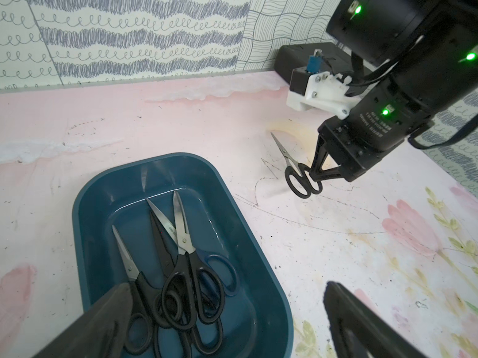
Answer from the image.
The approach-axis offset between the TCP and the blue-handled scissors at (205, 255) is 5.3 inches.
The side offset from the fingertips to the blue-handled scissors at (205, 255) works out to 1.1 inches to the left.
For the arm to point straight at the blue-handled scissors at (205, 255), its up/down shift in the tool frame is 4.5 inches down.
